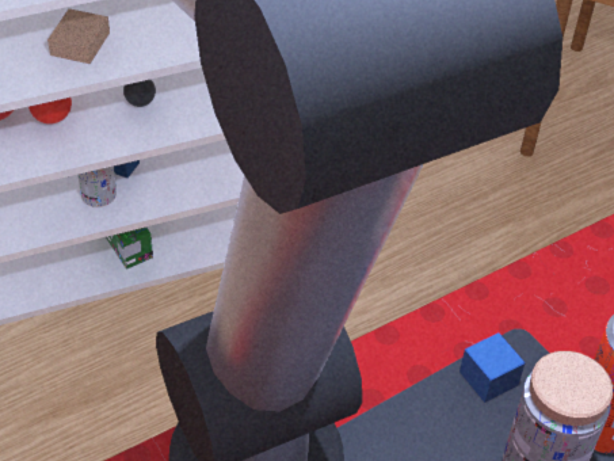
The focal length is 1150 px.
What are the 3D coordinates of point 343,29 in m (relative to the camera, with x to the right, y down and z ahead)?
(0.013, -0.074, 0.427)

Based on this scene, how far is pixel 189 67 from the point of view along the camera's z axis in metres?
1.85

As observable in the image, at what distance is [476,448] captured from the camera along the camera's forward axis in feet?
3.19

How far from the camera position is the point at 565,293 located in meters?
1.08

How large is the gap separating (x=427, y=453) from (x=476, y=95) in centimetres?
56.3

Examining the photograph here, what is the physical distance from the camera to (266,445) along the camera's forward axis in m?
0.81

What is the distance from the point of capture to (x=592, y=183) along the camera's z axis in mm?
2450

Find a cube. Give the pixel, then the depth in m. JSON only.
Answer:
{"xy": [491, 366], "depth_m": 0.982}

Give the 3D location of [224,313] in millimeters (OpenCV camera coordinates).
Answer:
(-50, 50, 698)

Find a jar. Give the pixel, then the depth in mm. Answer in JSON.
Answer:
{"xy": [557, 425], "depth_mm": 864}

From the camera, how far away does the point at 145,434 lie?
201.5 cm

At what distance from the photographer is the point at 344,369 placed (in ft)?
2.64

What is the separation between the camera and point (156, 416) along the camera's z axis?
2040 millimetres
